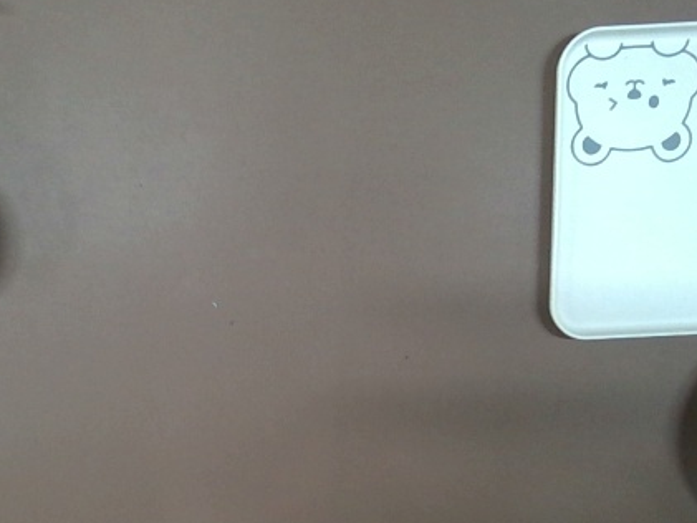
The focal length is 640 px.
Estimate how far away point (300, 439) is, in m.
0.616
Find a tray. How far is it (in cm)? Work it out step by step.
Location: (674, 113)
Opposite edges: (672, 23), (672, 333)
Size in the image = 333 - 23 = 310 px
Actual size ~ 26.7 cm
Depth = focal length * actual size / size in the image = 640 * 26.7 / 310 = 55.1 cm
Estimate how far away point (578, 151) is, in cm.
56.2
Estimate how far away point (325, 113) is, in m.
0.562
